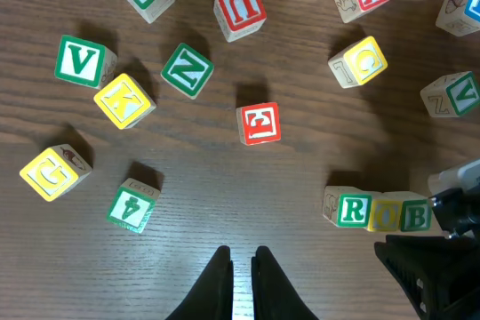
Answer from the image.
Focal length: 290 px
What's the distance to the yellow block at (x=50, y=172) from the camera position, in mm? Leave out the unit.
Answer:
209
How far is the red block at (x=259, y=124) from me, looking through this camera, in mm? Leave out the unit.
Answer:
227
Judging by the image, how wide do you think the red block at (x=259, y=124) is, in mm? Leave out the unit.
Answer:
32
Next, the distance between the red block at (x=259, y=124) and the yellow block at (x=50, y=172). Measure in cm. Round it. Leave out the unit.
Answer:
16
